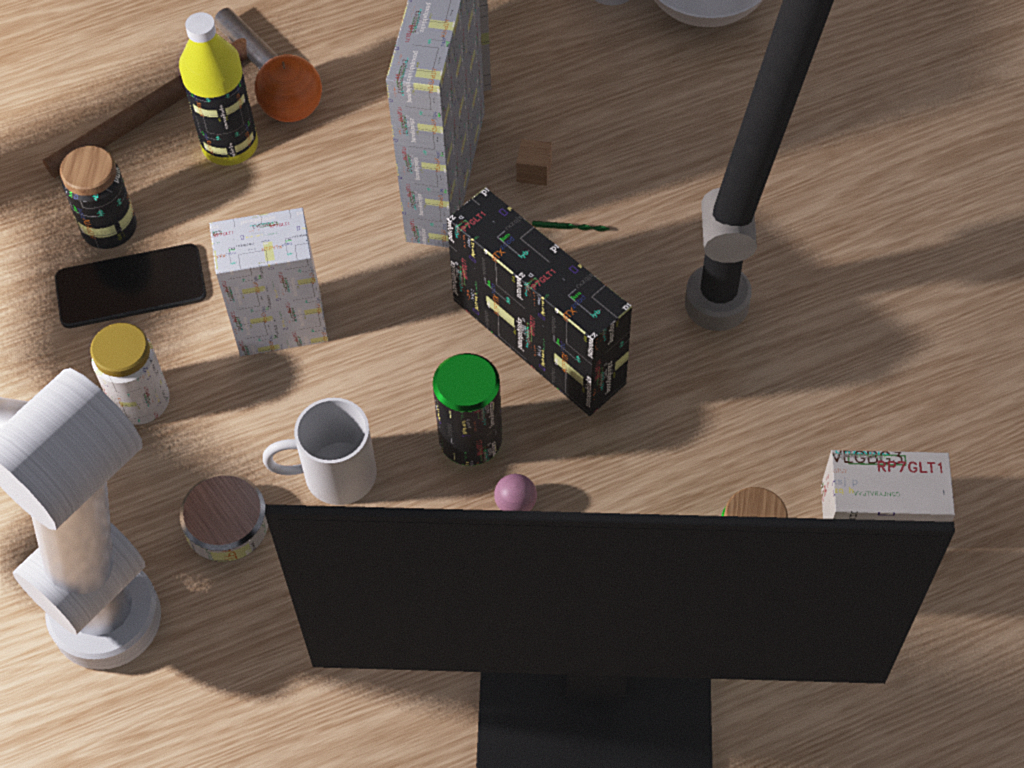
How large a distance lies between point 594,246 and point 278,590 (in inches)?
20.47

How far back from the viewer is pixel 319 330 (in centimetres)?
188.1

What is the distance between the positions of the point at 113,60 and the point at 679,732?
1.044m

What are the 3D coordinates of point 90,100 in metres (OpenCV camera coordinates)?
(-0.492, -0.331, 2.076)

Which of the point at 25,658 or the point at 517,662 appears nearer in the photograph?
the point at 517,662

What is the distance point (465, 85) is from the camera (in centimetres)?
188.4

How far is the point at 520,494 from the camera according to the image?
176.3cm

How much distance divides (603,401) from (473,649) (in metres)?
0.389

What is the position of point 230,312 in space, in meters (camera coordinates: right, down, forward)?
(-0.288, -0.073, 1.821)

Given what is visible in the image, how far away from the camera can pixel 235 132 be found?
6.496ft

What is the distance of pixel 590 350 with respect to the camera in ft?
5.709

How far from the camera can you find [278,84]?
1998 mm

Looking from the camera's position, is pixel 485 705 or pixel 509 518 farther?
pixel 485 705

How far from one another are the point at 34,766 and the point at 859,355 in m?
0.930

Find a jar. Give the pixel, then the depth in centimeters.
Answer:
(98, 197), 188.6 centimeters

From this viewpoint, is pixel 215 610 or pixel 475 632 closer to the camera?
pixel 475 632

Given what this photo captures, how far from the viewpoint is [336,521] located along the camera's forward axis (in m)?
1.340

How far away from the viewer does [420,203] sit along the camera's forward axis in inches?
74.72
